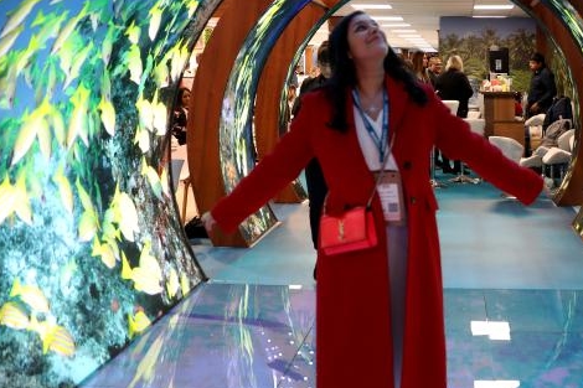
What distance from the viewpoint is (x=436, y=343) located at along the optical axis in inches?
147

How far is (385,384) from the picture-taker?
3686mm

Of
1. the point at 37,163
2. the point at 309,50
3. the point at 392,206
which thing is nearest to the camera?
the point at 392,206

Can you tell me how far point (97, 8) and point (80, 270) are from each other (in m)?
1.41

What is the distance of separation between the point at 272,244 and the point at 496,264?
7.57 feet

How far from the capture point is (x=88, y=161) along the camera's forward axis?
578 cm

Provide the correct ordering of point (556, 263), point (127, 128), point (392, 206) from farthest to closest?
1. point (556, 263)
2. point (127, 128)
3. point (392, 206)

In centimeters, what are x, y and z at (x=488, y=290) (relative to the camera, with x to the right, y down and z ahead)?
(144, 71, 710)

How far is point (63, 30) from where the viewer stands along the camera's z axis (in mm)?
4922

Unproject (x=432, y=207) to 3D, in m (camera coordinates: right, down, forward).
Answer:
(0.55, 0.05, 3.78)

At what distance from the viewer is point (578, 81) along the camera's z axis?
11.0 meters

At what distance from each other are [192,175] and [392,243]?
19.6ft

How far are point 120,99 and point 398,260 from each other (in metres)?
3.07

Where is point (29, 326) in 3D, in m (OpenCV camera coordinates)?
(-1.22, 0.62, 4.83)

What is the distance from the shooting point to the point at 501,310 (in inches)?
254

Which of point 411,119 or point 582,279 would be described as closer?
point 411,119

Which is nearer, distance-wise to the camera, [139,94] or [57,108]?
[57,108]

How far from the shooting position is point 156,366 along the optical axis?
545 cm

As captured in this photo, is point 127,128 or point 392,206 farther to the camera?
point 127,128

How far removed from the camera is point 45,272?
199 inches

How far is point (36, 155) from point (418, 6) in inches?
800

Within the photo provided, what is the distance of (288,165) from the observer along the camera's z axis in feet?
12.8

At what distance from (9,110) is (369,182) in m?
1.81
